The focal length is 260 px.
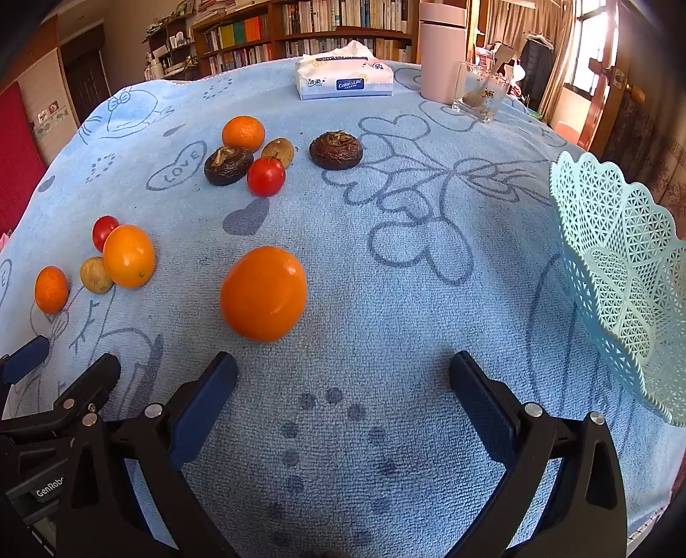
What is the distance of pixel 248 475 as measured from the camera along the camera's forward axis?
7.8cm

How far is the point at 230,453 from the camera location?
8.4 centimetres

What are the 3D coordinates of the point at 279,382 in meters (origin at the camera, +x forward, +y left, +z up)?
(0.104, 0.025, -0.043)

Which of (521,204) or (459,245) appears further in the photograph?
(521,204)

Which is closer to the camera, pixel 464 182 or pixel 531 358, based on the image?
pixel 531 358

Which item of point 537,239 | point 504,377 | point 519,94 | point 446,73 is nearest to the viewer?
point 504,377

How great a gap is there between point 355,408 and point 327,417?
0.038 feet

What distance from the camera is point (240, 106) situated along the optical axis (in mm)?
281

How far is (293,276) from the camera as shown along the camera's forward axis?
10.5 centimetres

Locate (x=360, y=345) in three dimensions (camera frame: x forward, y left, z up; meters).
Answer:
(0.113, -0.009, -0.028)

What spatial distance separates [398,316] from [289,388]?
0.194 feet

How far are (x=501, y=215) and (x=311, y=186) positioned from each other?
13.8 centimetres

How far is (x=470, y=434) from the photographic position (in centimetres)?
8.8

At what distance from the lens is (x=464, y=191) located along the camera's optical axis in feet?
0.562

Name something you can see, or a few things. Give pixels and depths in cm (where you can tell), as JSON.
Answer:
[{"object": "pink cylinder", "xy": [441, 51]}, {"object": "mandarin", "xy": [243, 134], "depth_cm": 18.5}, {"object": "small tan fruit", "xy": [278, 153], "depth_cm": 17.2}, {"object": "tissue pack", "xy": [344, 81], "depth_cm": 26.6}, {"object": "smooth orange fruit", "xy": [263, 293], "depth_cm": 10.0}, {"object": "pale turquoise lattice basket", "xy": [621, 274]}]

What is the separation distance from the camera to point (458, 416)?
93 millimetres

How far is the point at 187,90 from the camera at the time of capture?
0.351 meters

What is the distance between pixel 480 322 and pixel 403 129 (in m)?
0.198
